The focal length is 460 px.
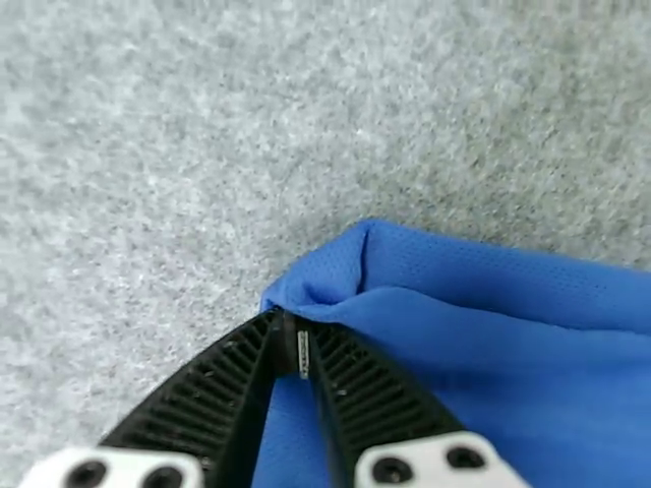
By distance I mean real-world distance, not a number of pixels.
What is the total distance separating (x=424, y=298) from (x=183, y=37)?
0.268 feet

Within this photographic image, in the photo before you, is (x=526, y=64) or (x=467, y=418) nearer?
(x=526, y=64)

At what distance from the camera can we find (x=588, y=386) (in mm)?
122

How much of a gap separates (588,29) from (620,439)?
107 millimetres

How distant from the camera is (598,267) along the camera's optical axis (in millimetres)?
113

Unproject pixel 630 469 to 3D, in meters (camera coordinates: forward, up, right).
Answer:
(0.128, -0.065, 0.089)

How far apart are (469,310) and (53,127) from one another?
0.352 feet

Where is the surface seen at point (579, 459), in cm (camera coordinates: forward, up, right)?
(12.8, -6.1, 7.3)

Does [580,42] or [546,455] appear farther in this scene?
[546,455]

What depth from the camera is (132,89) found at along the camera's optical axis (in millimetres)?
103

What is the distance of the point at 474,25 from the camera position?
0.100 meters

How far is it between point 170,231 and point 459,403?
87mm

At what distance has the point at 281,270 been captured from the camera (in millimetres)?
117

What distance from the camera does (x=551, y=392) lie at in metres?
0.123

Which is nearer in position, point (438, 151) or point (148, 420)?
point (148, 420)

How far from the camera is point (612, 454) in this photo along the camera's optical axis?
0.128m

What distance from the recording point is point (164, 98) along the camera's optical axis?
0.339 feet

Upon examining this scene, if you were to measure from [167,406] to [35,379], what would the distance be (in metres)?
0.059

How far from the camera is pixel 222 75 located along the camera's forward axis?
0.102 meters

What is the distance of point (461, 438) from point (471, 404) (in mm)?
51

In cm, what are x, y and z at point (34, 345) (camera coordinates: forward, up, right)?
(12.1, -2.8, -7.3)
